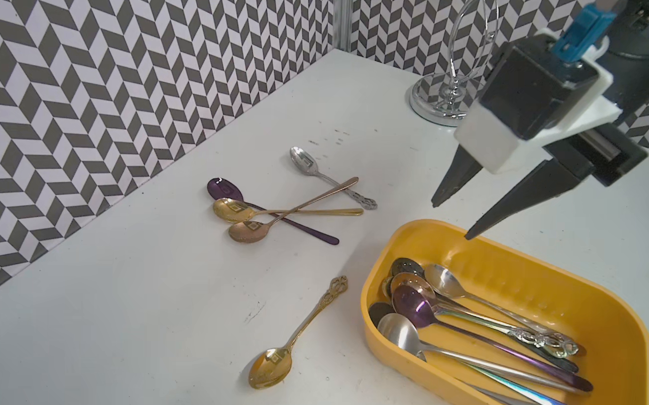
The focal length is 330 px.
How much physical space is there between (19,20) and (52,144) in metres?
0.128

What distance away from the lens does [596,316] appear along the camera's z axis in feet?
1.145

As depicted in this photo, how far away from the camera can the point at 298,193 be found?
51.1 centimetres

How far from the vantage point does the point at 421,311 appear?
359 millimetres

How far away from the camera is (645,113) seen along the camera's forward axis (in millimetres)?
649

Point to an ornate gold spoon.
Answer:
(272, 367)

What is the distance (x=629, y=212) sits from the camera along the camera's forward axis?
1.673 ft

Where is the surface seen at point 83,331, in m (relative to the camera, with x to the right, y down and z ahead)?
(-0.282, 0.142, 0.348)

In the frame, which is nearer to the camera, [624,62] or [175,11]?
[624,62]

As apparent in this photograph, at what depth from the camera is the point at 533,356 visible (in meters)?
0.353

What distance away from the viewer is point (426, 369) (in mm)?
293

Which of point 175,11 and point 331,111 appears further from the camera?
point 331,111

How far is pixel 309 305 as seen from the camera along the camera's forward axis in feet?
1.254

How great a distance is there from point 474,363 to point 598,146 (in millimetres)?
221

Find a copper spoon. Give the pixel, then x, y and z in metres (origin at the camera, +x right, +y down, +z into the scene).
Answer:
(249, 232), at (-0.100, 0.040, 0.433)

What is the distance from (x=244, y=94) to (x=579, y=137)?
0.556m

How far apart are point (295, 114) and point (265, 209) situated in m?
0.243

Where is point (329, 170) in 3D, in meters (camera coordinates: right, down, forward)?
(0.007, -0.045, 0.549)

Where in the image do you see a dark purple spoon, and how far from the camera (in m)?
[224,187], 0.489 m

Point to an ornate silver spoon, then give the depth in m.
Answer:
[302,158], 0.542 m
